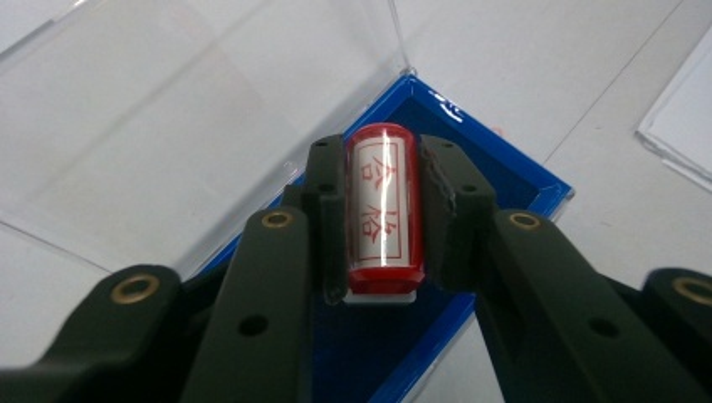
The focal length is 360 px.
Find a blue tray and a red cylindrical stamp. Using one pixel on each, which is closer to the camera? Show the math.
Blue tray: at (378, 345), depth ≈ 12.5 cm
Red cylindrical stamp: at (382, 146), depth ≈ 10.5 cm
Comparison: 10.5 < 12.5
Closer to the camera: red cylindrical stamp
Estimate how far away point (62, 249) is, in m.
0.16
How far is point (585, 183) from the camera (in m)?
0.15
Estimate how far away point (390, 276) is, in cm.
9.7
